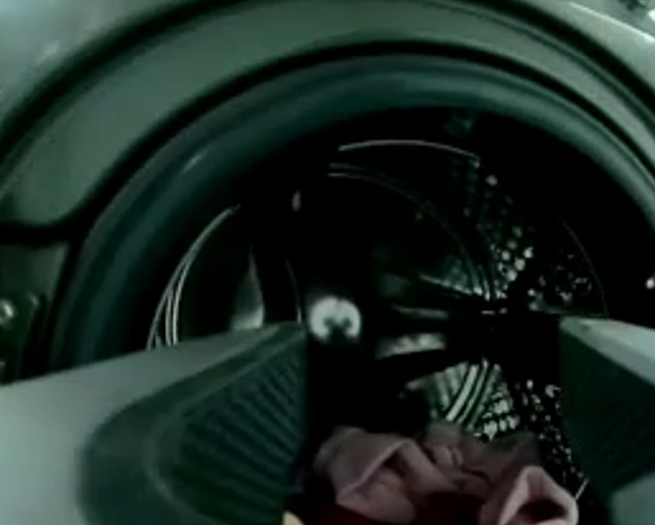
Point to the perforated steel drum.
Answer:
(467, 225)

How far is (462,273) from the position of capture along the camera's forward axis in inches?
25.06

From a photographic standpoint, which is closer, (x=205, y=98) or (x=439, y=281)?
(x=205, y=98)

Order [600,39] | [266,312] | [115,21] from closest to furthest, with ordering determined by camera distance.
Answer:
[115,21], [600,39], [266,312]

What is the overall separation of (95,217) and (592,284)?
13.31 inches

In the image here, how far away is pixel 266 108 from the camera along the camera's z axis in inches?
6.32

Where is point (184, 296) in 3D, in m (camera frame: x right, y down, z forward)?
(-0.208, 0.055, 0.594)

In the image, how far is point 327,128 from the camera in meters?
0.17

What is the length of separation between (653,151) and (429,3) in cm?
18.2

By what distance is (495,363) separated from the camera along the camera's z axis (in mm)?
618

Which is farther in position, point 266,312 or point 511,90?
point 266,312

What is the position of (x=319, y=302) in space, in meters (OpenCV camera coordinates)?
(-0.012, 0.060, 0.615)

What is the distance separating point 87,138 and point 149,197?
3.7 cm

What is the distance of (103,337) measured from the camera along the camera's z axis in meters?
0.16

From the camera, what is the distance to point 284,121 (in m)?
0.16

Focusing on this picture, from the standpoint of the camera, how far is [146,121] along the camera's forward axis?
6.06 inches

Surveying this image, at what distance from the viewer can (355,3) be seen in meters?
0.16

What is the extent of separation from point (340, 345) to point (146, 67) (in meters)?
0.52
